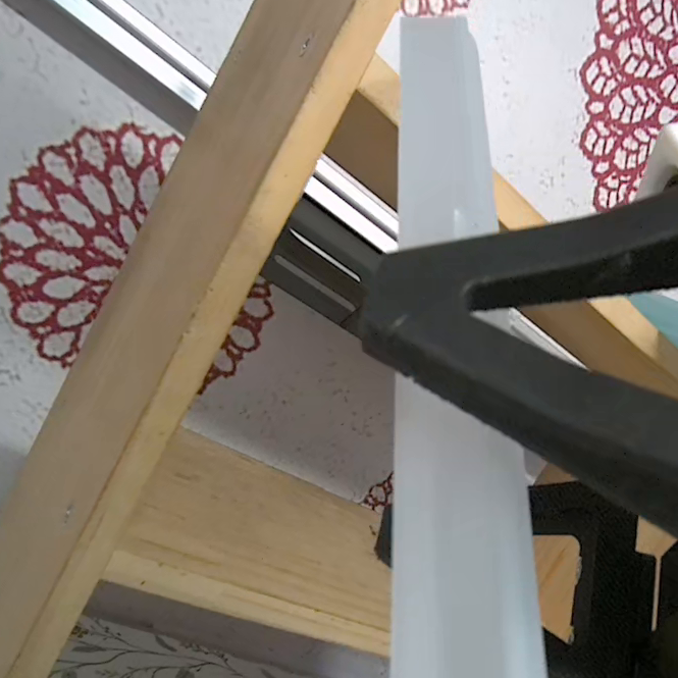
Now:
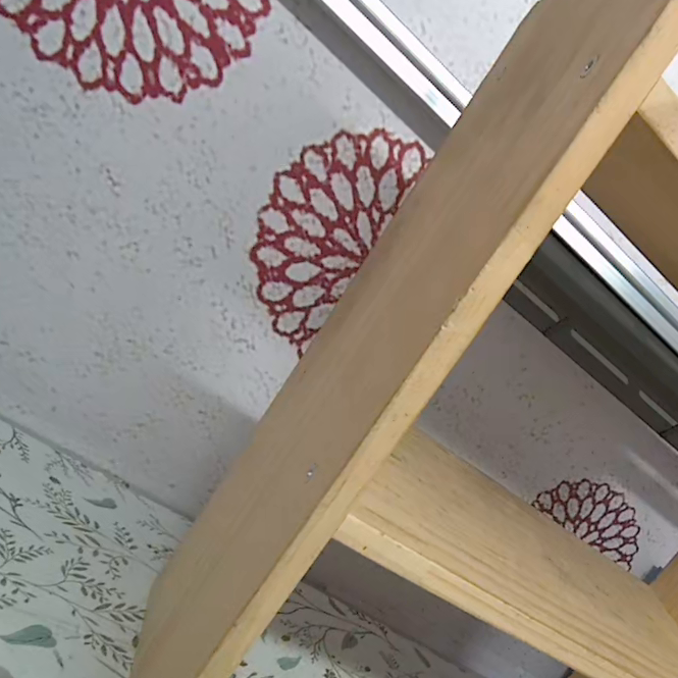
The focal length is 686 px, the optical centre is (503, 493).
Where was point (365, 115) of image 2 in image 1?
[108, 109]
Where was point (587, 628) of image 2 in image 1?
hidden
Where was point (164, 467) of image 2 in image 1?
out of view
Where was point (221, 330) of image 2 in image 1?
out of view
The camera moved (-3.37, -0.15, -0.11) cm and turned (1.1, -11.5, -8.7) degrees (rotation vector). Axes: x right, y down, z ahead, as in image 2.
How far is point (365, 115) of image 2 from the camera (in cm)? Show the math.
Match in image 1: (108, 109)
Lens distortion: small, but non-square pixels can throw off triangulation
Depth by eye ≈ 57.5 cm
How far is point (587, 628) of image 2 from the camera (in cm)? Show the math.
Match in image 1: hidden, so can't triangulate
Depth by eye ≈ 44.9 cm
